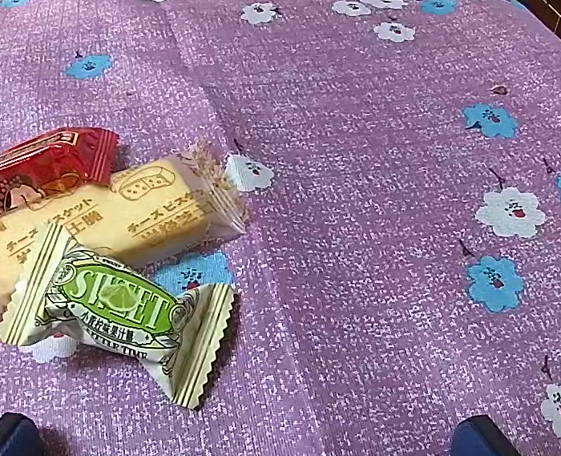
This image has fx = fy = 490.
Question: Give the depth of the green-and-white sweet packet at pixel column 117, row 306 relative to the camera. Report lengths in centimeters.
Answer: 10.8 centimeters or so.

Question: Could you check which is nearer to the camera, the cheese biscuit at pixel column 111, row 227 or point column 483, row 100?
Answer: The cheese biscuit at pixel column 111, row 227 is nearer the lens.

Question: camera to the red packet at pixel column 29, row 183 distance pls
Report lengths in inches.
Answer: 5.8 inches or so.

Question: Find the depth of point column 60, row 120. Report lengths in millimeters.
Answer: Looks like 187 millimeters.

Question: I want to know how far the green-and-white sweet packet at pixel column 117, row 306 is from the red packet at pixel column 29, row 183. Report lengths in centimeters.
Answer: approx 6.9 centimeters

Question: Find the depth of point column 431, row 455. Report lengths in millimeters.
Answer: Its depth is about 105 millimeters.

